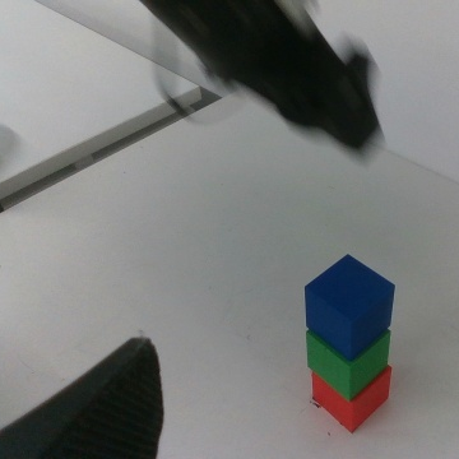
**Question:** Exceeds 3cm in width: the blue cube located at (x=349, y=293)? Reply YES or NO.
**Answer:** YES.

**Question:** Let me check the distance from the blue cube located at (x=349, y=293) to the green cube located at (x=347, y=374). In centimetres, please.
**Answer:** 7.0

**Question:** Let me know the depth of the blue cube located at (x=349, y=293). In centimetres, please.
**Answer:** 42.3

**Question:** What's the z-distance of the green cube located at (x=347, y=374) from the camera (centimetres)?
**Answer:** 44.8

